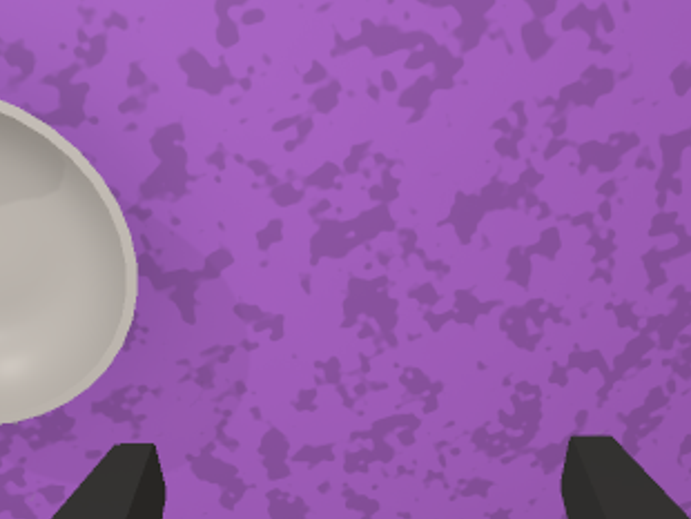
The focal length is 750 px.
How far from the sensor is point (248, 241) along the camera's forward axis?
232mm

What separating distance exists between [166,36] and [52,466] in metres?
0.15

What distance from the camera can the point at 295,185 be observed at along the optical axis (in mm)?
227

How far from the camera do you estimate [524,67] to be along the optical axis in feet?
0.73

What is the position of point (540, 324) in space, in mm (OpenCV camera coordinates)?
(65, 22, 250)

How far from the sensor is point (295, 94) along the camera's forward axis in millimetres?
218

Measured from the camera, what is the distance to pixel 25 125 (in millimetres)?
193

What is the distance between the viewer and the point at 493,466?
10.56 inches

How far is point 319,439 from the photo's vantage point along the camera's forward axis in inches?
10.16

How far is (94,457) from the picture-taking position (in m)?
0.25

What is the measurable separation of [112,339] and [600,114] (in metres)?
0.16

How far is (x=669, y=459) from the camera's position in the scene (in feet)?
0.90

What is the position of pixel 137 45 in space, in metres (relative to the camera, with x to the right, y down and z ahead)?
(-0.058, -0.059, 0.209)

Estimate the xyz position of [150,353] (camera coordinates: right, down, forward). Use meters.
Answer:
(-0.064, 0.031, 0.241)
